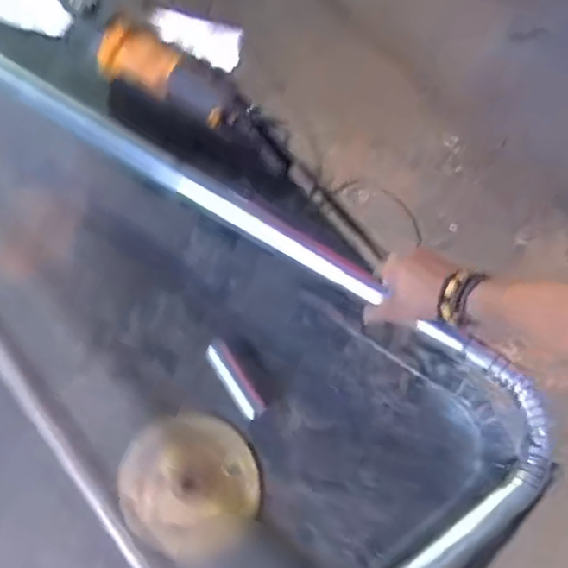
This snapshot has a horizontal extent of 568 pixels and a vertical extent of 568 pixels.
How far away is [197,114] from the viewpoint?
90.6cm

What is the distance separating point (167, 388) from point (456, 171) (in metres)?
1.165

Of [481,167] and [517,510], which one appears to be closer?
[517,510]

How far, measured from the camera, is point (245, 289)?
0.818 metres

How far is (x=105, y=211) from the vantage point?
0.865m

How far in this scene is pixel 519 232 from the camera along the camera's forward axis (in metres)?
1.648

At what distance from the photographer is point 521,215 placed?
1659 mm

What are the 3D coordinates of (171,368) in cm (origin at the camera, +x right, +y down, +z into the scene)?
(-15.5, 11.7, 78.8)

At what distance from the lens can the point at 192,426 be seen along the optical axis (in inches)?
29.81

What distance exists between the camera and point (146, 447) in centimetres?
74.1

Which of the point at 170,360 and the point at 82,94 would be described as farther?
the point at 82,94

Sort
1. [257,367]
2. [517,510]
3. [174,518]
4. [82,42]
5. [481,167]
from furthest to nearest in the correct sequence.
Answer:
[481,167], [82,42], [257,367], [174,518], [517,510]

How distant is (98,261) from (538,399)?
1.883 feet

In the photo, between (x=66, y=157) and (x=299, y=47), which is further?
(x=299, y=47)

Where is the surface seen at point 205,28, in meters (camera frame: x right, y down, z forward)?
(-0.119, -0.365, 0.924)

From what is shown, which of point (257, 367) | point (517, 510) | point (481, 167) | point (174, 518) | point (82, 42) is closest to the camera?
point (517, 510)

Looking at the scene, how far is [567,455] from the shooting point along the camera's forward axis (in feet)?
4.341

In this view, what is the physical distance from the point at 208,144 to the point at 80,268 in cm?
28.4

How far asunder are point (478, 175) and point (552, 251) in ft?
0.907

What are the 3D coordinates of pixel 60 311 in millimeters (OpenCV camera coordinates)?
(-300, 38, 771)

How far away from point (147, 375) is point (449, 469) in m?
0.424

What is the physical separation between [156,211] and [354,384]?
0.372 metres

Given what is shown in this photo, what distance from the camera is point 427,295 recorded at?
0.674 metres
